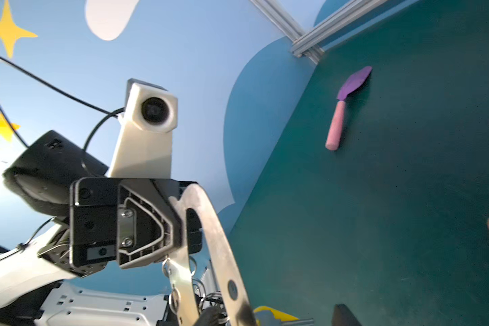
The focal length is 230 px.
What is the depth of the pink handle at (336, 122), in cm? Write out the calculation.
True size ~ 10.6 cm
Edge pixels: (331, 150), (341, 100)
Size in pixels = sqrt((341 - 331)**2 + (150 - 100)**2) = 51 px
Depth = focal length * true size / size in pixels = 230 * 10.6 / 51 = 47.8 cm
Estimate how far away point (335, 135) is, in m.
0.464
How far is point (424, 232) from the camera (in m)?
0.267
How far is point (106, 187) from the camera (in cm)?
17.0
